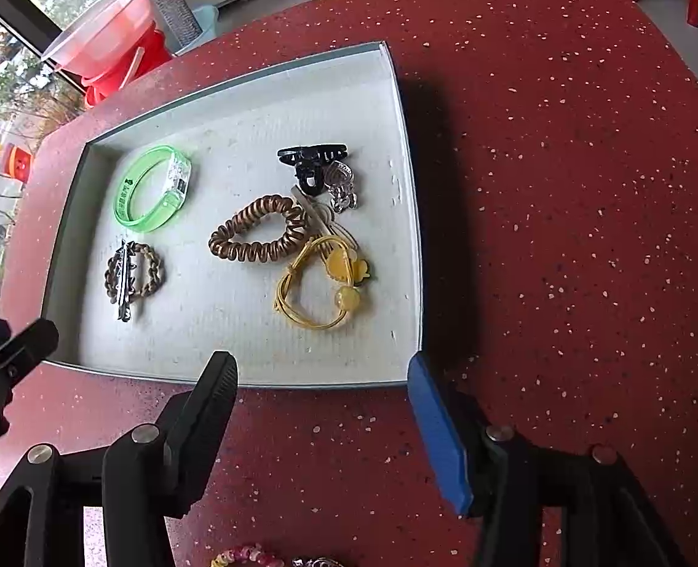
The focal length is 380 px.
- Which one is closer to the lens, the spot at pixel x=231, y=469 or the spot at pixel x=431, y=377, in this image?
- the spot at pixel x=431, y=377
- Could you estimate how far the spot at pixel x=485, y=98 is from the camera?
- 8.8 inches
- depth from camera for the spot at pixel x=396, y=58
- 9.9 inches
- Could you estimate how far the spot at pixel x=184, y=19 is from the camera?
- 42.2 inches
